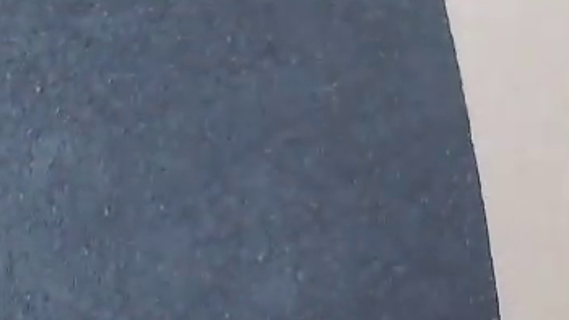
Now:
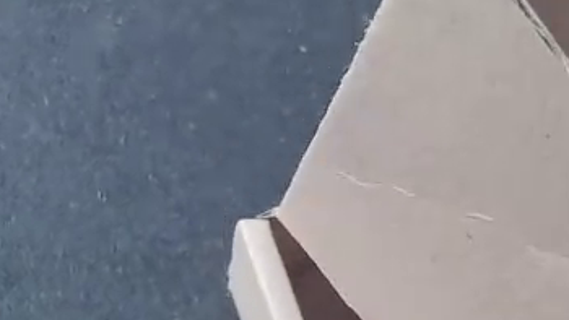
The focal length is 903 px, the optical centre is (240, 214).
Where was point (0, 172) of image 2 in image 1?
out of view
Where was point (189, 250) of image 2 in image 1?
out of view
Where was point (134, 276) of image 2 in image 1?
out of view
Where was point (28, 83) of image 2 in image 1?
out of view
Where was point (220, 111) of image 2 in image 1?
out of view
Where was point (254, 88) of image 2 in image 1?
out of view
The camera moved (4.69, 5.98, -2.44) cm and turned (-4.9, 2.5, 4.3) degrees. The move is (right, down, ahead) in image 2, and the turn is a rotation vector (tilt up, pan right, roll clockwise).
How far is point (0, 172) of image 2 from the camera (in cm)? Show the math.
Same point in image 1: out of view, so can't triangulate
Depth: about 27.9 cm
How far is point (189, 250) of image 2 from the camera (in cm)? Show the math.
Same point in image 1: out of view, so can't triangulate
Depth: about 27.7 cm
